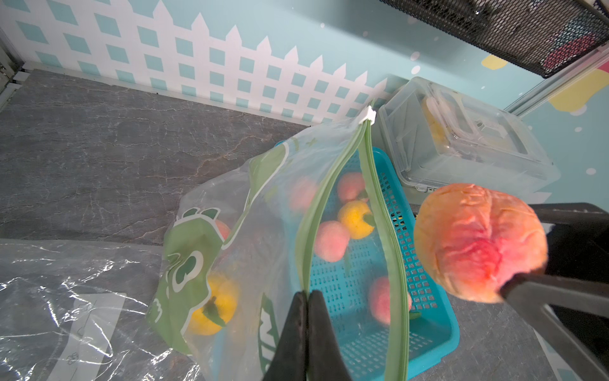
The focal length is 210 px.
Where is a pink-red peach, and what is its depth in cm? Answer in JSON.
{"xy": [481, 241], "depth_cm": 11.1}
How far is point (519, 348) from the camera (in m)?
0.489
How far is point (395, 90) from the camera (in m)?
0.576
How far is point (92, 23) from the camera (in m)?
0.371
